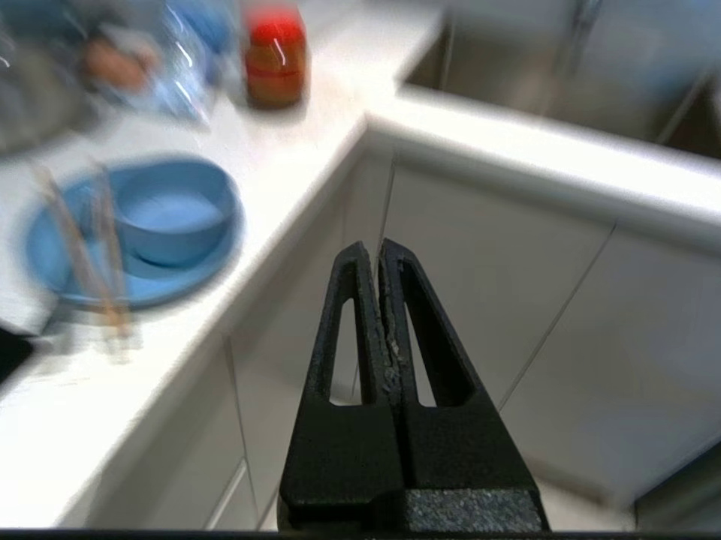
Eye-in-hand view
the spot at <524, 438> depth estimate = 44.9in
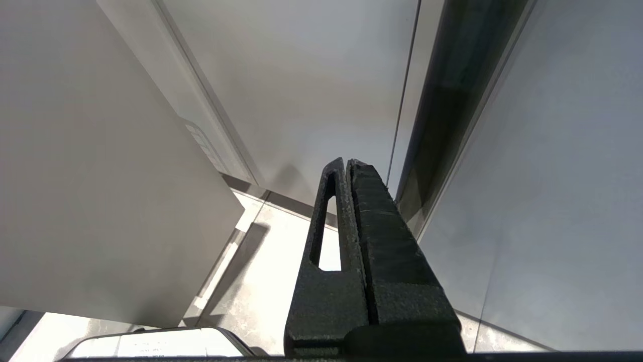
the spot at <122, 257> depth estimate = 18.7in
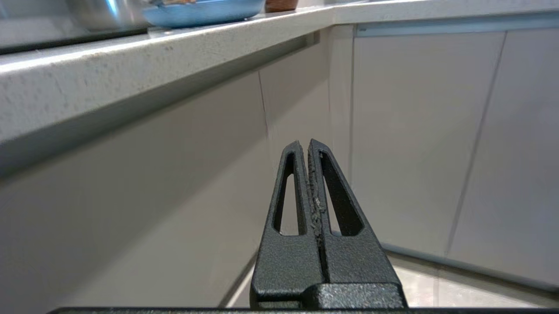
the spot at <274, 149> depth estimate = 23.3in
